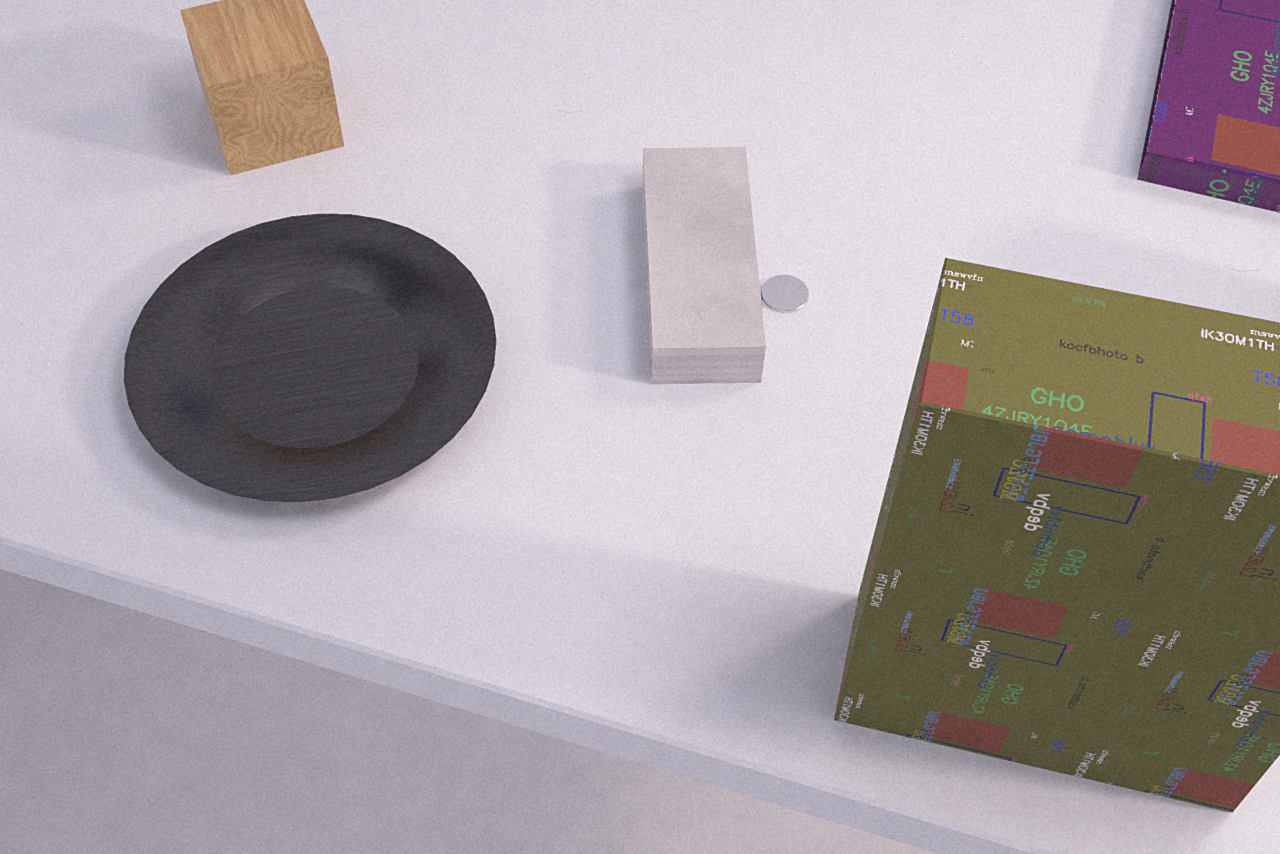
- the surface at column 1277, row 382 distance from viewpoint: 0.468m.
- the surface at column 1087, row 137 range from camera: 0.828m.
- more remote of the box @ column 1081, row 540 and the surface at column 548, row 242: The surface at column 548, row 242.
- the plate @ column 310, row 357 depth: 0.729m.
